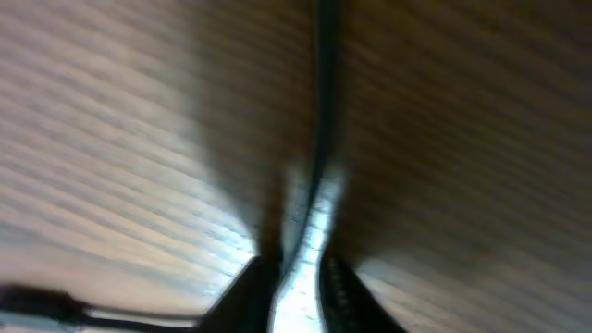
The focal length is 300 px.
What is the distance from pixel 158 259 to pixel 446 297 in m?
0.10

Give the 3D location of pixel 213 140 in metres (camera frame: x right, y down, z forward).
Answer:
(-0.022, -0.007, 0.079)

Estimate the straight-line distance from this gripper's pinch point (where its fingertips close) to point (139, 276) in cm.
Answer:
5.9

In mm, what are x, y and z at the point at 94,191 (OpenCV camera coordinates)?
(-63, 8, 92)

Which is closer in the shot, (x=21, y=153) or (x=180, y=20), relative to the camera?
(x=180, y=20)

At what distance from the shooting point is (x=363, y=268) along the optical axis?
0.09 meters

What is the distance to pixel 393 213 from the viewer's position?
3.26 inches

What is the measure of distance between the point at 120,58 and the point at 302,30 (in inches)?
1.74

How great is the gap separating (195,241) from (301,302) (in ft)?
0.14

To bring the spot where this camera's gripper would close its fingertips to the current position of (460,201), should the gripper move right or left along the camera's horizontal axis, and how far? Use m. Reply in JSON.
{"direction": "right", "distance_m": 0.044}

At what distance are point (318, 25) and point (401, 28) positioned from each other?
17mm

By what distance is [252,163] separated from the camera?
8.0 cm

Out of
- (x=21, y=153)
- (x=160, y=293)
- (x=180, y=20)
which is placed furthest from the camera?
(x=160, y=293)

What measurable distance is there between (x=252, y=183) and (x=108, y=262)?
0.220ft

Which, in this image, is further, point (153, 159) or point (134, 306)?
point (134, 306)

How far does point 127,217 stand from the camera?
9.5 centimetres

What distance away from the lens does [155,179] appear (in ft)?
0.29

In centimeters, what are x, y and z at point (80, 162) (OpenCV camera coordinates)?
(-6.4, -0.1, 8.7)

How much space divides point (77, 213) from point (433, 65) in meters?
0.11

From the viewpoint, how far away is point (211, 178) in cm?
8.5

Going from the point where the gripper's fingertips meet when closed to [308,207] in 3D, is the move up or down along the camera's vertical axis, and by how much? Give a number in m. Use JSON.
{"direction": "up", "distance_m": 0.022}

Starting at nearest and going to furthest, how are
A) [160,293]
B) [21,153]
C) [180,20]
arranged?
[180,20], [21,153], [160,293]

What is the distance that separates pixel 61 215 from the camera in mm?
99

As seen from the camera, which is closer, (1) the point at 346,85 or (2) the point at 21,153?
(1) the point at 346,85

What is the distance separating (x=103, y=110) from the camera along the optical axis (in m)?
0.08

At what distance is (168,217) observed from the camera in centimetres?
9.3

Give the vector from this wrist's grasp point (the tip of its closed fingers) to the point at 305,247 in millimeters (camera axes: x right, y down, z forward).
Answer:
(3, -9, -3)
